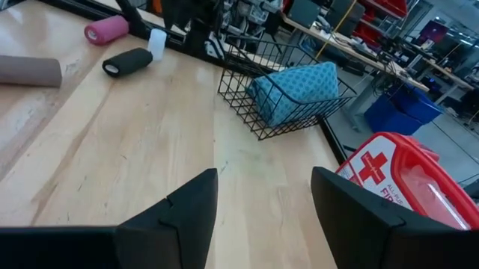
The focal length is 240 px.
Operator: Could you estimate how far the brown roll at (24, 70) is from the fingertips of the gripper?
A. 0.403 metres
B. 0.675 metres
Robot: A.
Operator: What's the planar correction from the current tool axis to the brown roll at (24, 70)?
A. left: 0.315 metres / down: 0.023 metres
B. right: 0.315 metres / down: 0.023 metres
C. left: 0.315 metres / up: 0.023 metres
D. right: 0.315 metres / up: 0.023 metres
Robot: C.
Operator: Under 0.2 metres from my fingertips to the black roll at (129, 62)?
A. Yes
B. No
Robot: B.
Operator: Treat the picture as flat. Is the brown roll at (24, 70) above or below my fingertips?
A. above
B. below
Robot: A.
